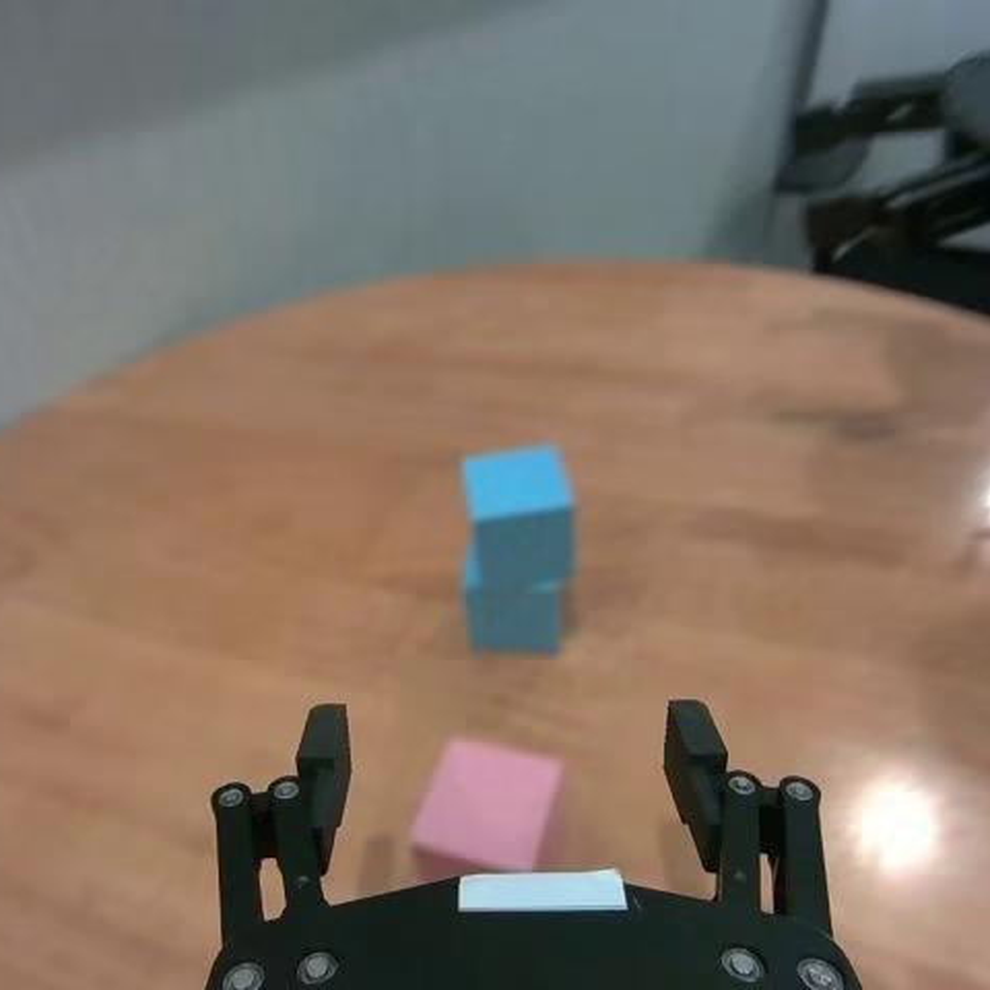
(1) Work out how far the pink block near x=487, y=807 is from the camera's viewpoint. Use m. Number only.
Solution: 0.189
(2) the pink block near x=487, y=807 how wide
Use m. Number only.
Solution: 0.030
